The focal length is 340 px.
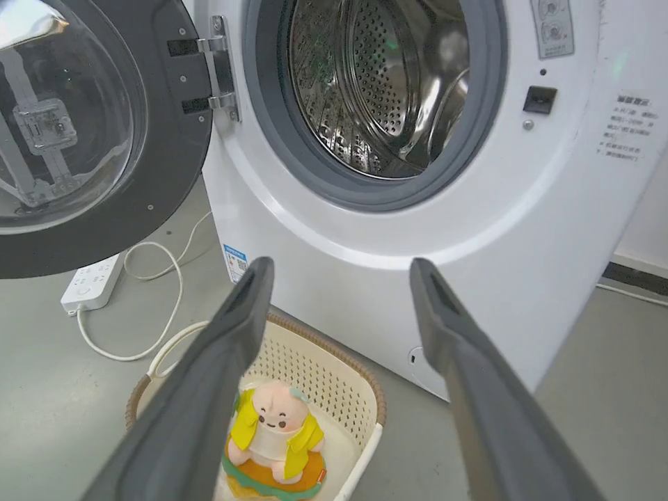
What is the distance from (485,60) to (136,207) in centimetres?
47.9

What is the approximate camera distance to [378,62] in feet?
2.26

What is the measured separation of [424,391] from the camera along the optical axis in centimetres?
58.8

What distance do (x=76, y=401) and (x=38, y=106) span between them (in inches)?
19.74

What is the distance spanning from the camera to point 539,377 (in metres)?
0.41

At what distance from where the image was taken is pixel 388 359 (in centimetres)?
57.4

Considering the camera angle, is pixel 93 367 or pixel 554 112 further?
pixel 93 367

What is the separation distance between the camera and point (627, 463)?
0.49 meters

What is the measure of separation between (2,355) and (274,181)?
68.3 centimetres

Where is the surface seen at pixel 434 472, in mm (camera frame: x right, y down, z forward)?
(145, 319, 490)

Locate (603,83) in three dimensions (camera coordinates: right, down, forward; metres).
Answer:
(0.200, -0.124, 0.246)

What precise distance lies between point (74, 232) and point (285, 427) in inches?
15.27

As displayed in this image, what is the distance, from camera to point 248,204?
58.9 centimetres

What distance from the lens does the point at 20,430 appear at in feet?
1.79

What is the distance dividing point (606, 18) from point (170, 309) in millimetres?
826

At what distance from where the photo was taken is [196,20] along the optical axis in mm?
459

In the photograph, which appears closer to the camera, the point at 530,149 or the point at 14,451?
the point at 530,149

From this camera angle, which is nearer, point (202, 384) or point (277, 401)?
point (202, 384)

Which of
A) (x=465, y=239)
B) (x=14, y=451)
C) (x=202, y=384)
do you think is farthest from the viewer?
(x=14, y=451)

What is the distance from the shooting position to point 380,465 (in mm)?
499

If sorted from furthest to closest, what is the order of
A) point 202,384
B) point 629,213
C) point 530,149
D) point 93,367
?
point 93,367 > point 530,149 > point 629,213 > point 202,384

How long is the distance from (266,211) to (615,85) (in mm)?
461

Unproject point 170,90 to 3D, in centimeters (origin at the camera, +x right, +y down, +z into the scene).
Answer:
(-21.7, -21.4, 44.7)
